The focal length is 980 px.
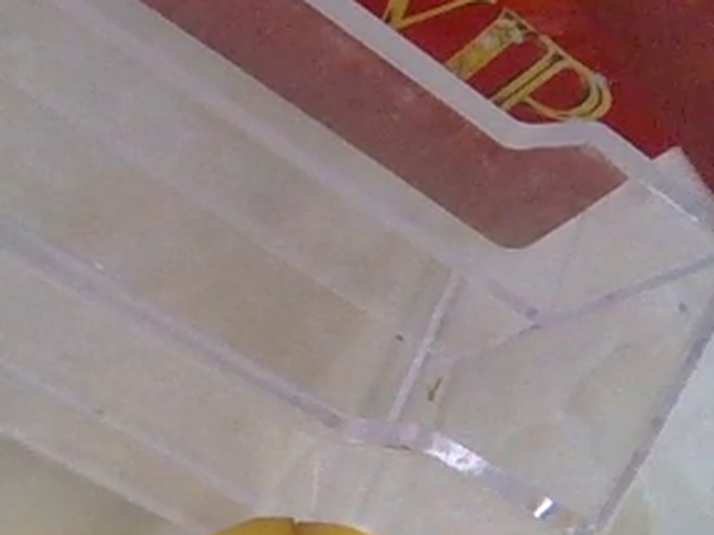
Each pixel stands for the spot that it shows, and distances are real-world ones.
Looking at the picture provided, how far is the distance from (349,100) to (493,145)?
16 mm

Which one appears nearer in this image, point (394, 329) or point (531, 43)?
point (531, 43)

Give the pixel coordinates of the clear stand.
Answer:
[130,287]

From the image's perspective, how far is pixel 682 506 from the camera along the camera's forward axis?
0.573 feet

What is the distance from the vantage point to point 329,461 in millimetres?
145

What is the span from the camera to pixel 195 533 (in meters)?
0.14

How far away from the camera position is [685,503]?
175 mm

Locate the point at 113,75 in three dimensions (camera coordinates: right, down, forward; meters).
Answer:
(-0.033, -0.026, 0.131)

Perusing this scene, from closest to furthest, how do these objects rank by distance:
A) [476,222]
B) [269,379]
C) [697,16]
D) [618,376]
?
[697,16] → [476,222] → [269,379] → [618,376]

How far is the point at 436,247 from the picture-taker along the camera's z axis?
0.15m

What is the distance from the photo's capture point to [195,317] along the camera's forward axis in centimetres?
13.6

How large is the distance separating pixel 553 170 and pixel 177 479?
2.59 inches

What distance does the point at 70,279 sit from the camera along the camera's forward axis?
0.418 feet

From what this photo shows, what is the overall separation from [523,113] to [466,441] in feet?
0.23

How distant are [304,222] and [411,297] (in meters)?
0.02

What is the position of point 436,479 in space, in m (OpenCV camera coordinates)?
(0.012, 0.032, 0.153)

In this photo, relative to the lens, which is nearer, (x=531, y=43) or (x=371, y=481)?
(x=531, y=43)

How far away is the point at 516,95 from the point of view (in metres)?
0.10
